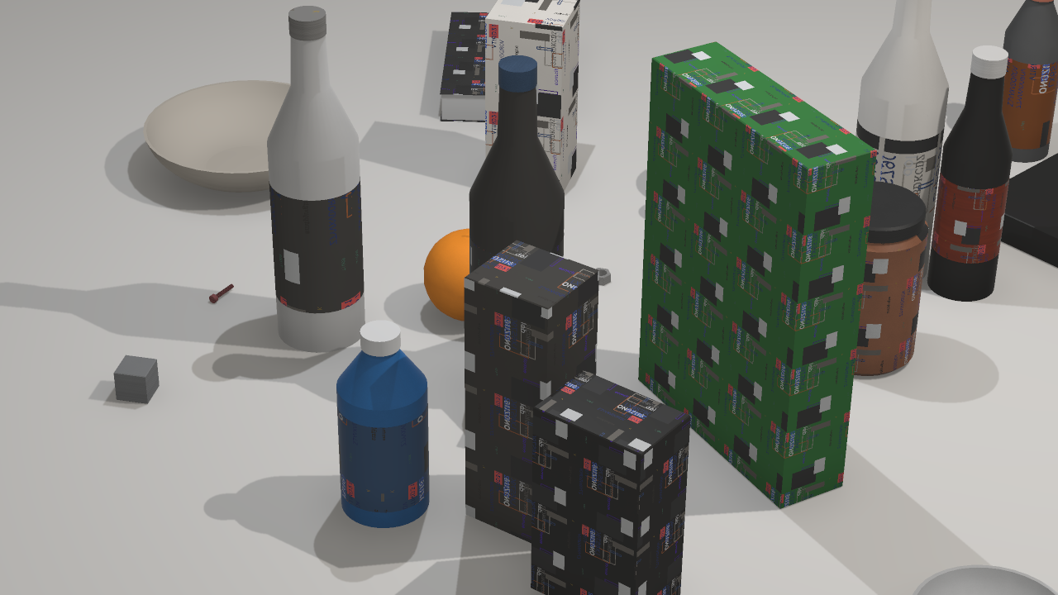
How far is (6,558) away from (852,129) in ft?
3.302

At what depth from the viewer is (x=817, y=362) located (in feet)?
5.619

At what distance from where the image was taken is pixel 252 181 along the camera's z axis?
2.133 metres

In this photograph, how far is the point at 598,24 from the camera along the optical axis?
2.515 metres

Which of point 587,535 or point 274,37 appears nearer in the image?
point 587,535

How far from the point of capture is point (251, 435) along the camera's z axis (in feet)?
6.069

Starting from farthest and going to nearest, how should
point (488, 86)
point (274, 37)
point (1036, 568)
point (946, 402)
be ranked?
point (274, 37) → point (488, 86) → point (946, 402) → point (1036, 568)

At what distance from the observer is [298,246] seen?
1.900 metres

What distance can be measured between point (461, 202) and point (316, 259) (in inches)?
11.85

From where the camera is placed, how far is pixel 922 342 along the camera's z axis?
1976 millimetres

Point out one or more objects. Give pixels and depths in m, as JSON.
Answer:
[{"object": "bottle", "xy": [383, 432], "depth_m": 1.700}, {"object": "block", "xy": [136, 379], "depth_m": 1.874}]

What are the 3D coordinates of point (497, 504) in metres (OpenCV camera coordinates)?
(-0.024, 0.158, 1.736)

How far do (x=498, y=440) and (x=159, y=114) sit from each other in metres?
0.690

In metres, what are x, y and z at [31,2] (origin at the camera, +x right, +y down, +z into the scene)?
(-0.557, -0.330, 2.549)

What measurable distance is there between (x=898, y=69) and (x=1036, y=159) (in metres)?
0.362

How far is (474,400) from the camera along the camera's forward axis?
1699 millimetres

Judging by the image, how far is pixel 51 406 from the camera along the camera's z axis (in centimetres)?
188.2

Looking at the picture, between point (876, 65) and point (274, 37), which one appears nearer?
point (876, 65)
